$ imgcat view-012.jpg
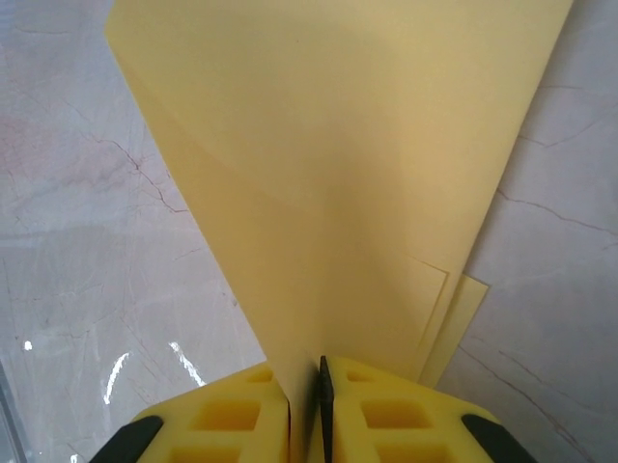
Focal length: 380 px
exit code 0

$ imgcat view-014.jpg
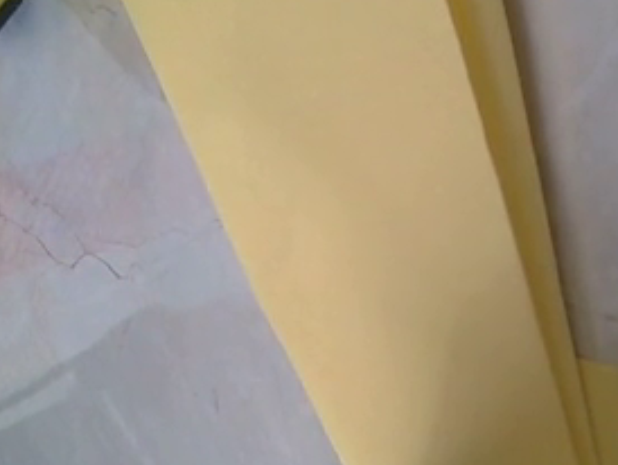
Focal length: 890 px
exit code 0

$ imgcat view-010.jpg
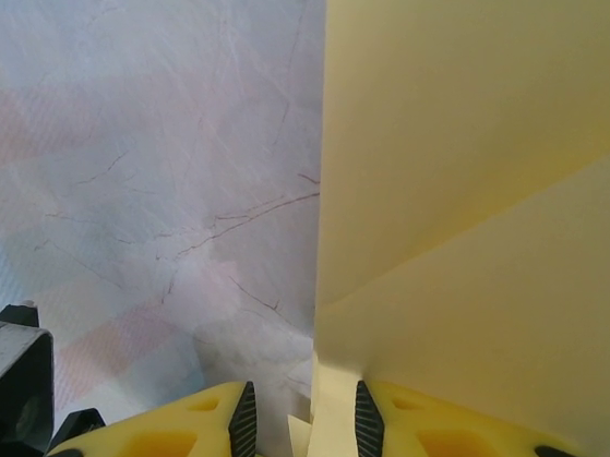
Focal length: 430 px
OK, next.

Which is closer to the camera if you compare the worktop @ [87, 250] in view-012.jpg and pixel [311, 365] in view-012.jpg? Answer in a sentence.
Of the worktop @ [87, 250] in view-012.jpg and pixel [311, 365] in view-012.jpg, the camera is closer to pixel [311, 365] in view-012.jpg.
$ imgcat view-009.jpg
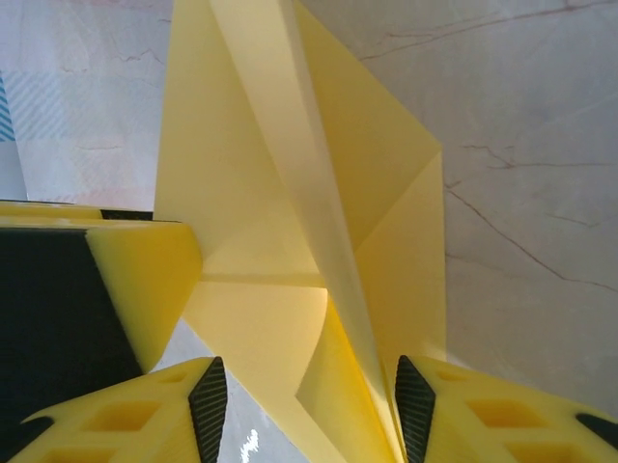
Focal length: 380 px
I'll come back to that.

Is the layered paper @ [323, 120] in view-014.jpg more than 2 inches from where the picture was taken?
Yes.
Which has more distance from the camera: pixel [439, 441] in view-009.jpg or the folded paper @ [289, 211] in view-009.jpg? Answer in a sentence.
Between pixel [439, 441] in view-009.jpg and the folded paper @ [289, 211] in view-009.jpg, the one that lies farther from the camera is the folded paper @ [289, 211] in view-009.jpg.
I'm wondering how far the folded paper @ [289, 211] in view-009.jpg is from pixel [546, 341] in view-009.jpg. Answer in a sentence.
The distance from pixel [546, 341] in view-009.jpg to the folded paper @ [289, 211] in view-009.jpg is 2.9 inches.
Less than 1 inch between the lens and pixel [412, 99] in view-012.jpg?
No.
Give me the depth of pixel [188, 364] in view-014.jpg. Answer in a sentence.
Looking through the camera, pixel [188, 364] in view-014.jpg is about 5.1 inches away.
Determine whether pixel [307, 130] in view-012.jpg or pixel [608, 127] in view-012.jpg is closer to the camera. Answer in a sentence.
Out of pixel [307, 130] in view-012.jpg and pixel [608, 127] in view-012.jpg, closest to the camera is pixel [608, 127] in view-012.jpg.
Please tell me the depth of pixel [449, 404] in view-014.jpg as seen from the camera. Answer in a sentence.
The distance from the camera to pixel [449, 404] in view-014.jpg is 3.1 inches.
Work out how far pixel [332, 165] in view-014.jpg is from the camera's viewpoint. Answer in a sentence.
Seen from the camera, pixel [332, 165] in view-014.jpg lies at a depth of 3.2 inches.
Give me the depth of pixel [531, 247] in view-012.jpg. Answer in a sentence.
Pixel [531, 247] in view-012.jpg appears at a camera distance of 2.9 inches.
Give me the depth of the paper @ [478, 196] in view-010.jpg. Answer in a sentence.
The depth of the paper @ [478, 196] in view-010.jpg is 2.6 inches.
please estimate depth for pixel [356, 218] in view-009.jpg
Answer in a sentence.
In camera coordinates, pixel [356, 218] in view-009.jpg has a depth of 4.2 inches.
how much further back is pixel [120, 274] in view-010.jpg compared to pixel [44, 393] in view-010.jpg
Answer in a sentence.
Along the viewing axis, pixel [120, 274] in view-010.jpg lies beyond pixel [44, 393] in view-010.jpg by 1.8 inches.
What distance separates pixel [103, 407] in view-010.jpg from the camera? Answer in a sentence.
The camera sees pixel [103, 407] in view-010.jpg at a depth of 10.0 inches.
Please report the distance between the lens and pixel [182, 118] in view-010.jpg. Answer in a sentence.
The z-distance from the camera to pixel [182, 118] in view-010.jpg is 4.0 inches.
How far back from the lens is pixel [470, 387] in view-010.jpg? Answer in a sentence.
Relative to the camera, pixel [470, 387] in view-010.jpg sits at a depth of 3.1 inches.
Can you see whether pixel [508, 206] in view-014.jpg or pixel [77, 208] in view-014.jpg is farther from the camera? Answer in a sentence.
Of pixel [508, 206] in view-014.jpg and pixel [77, 208] in view-014.jpg, the camera is farther from pixel [77, 208] in view-014.jpg.
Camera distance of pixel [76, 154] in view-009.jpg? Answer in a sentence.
The estimated depth of pixel [76, 154] in view-009.jpg from the camera is 11.6 inches.
